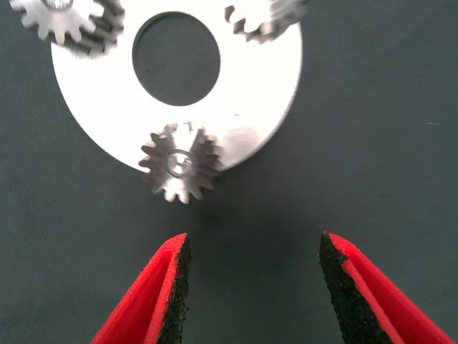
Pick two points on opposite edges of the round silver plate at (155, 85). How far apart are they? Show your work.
Actual size ≈ 13.3 cm
Endpoints: (59, 85), (296, 85)
Apparent size = 296 - 59 = 237 px
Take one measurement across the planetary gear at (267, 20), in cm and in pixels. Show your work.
Actual size ≈ 3.8 cm
Endpoints: (227, 20), (300, 20)
Apparent size = 300 - 227 = 73 px
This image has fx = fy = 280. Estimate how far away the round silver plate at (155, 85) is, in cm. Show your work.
Depth = focal length · actual size / apparent size = 280 · 13.3 / 237 = 15.7 cm
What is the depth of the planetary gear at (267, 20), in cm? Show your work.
Depth = focal length · actual size / apparent size = 280 · 3.8 / 73 = 14.6 cm
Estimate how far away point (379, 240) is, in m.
0.196
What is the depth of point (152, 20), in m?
0.147
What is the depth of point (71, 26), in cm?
12.0
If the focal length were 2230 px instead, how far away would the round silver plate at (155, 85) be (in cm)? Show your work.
Depth = focal length · actual size / apparent size = 2230 · 13.3 / 237 = 125.1 cm
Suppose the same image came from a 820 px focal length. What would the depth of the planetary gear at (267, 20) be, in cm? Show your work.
Depth = focal length · actual size / apparent size = 820 · 3.8 / 73 = 42.7 cm
